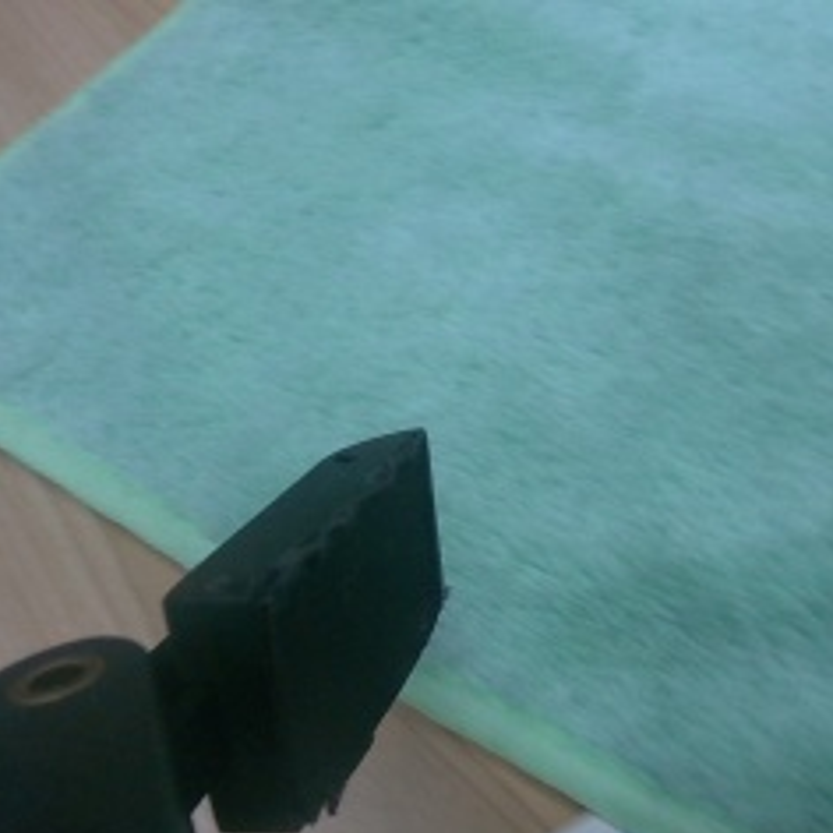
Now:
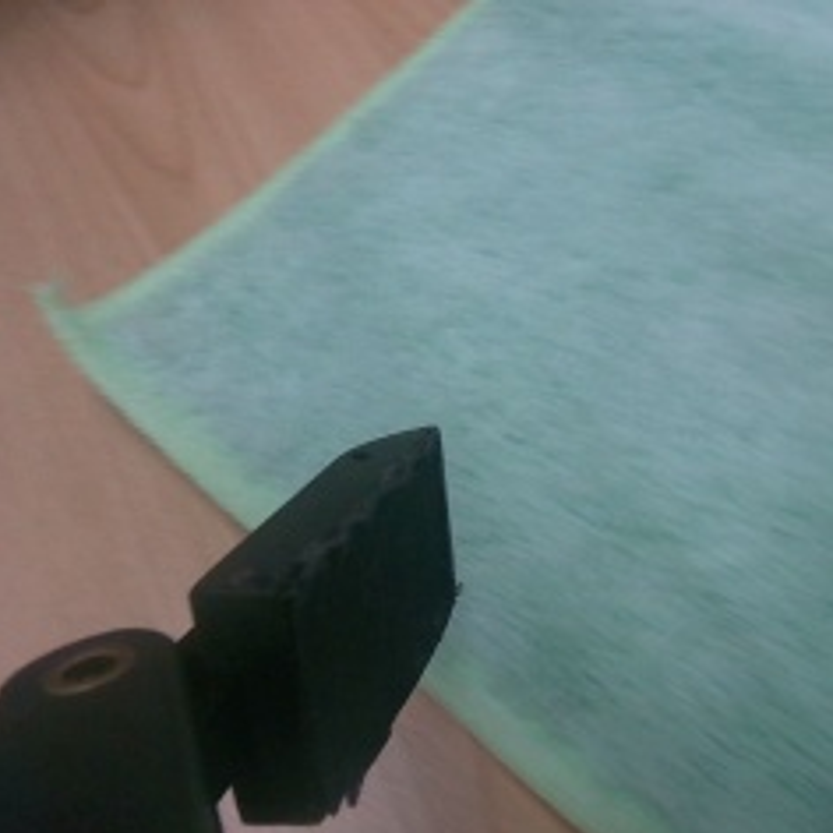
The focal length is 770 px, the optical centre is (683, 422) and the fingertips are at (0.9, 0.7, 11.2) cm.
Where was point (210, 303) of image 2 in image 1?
out of view
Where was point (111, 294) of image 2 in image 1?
out of view
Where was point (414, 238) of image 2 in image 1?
[148, 185]
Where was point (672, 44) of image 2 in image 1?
[385, 7]
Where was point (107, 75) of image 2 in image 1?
out of view
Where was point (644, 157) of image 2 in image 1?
[360, 102]
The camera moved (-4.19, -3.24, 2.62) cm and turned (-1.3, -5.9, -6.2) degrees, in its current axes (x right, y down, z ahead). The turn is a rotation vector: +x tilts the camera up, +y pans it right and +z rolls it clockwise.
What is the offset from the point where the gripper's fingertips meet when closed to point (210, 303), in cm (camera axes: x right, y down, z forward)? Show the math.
Match in image 1: out of view, so can't triangulate
Depth by eye ≈ 15.7 cm
Right of the camera = (x - centre x) × depth / focal length = (210 - 683) × 15.7 / 770 = -9.6 cm
Down from the camera = (y - centre y) × depth / focal length = (303 - 422) × 15.7 / 770 = -2.4 cm
Offset = (right, down, depth) - fingertips = (-9.6, -2.4, 15.7) - (0.9, 0.7, 11.2) = (-10.5, -3.1, 4.5) cm
Between the fingers? no
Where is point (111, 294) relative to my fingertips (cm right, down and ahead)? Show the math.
Match in image 1: out of view, so can't triangulate
Depth by eye ≈ 16.1 cm
Right of the camera = (x - centre x) × depth / focal length = (111 - 683) × 16.1 / 770 = -12.0 cm
Down from the camera = (y - centre y) × depth / focal length = (294 - 422) × 16.1 / 770 = -2.7 cm
Offset = (right, down, depth) - fingertips = (-12.0, -2.7, 16.1) - (0.9, 0.7, 11.2) = (-12.9, -3.4, 4.9) cm
Between the fingers? no
